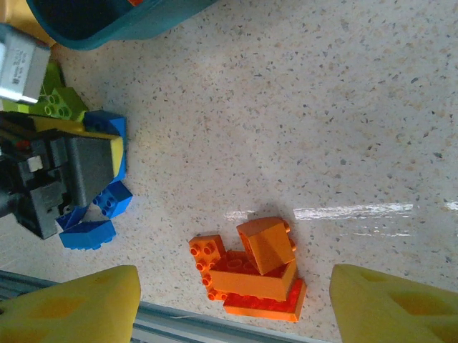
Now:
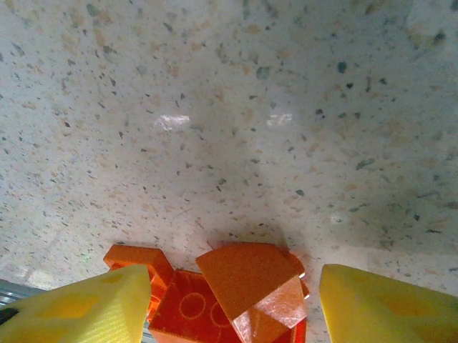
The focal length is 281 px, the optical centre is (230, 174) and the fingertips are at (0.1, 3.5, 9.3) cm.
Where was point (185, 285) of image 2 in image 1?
[231, 257]
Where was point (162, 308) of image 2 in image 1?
[217, 263]
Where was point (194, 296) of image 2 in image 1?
[235, 261]
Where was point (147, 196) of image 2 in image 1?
[216, 196]
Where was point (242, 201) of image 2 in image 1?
[257, 190]
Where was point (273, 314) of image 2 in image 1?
[272, 246]
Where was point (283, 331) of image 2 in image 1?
[280, 263]
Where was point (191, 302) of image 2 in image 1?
[233, 262]
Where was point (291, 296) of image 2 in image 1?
[281, 237]
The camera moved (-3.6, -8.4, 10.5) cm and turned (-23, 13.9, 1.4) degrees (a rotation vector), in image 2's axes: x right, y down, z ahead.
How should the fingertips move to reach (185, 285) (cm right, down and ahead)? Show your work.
In image 1: (231, 257)
Lens distortion: small
Corrected for the turn = (231, 257) rotated by (23, -13.9, -1.4) degrees = (162, 143)
Parallax in y = 143 - 285 = -142 px
Pixels from centre = 143 - 174 = -31 px
Depth = (focal length * move down - pixels from centre * move ahead) / parallax = (281 * (-8.4) - (-31) * 10.5) / (-142) = (-2360.4 - (-325.5)) / (-142) = -2034.9 / (-142) = 14.3 cm
Right of the camera = (x - centre x) * depth / focal length = (185 - 230) * 14.3 / 281 = -2.3 cm
Down from the camera = (y - centre y) * depth / focal length = (285 - 174) * 14.3 / 281 = 5.6 cm
Offset = (right, down, depth) - fingertips = (-2.3, 5.6, 14.3) - (0.1, 3.5, 9.3) = (-2.4, 2.1, 5.0) cm
Is that point where the fingertips would close? no
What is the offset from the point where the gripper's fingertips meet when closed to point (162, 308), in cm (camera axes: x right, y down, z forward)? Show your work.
In image 1: (217, 263)
Lens distortion: small
Corrected for the turn = (217, 263) rotated by (23, -13.9, -1.4) degrees = (149, 149)
Parallax in y = 149 - 308 = -159 px
Pixels from centre = 149 - 174 = -25 px
Depth = (focal length * move down - pixels from centre * move ahead) / parallax = (281 * (-8.4) - (-25) * 10.5) / (-159) = (-2360.4 - (-262.5)) / (-159) = -2097.9 / (-159) = 13.2 cm
Right of the camera = (x - centre x) * depth / focal length = (162 - 230) * 13.2 / 281 = -3.2 cm
Down from the camera = (y - centre y) * depth / focal length = (308 - 174) * 13.2 / 281 = 6.3 cm
Offset = (right, down, depth) - fingertips = (-3.2, 6.3, 13.2) - (0.1, 3.5, 9.3) = (-3.3, 2.8, 3.9) cm
Is that point where the fingertips would close? no
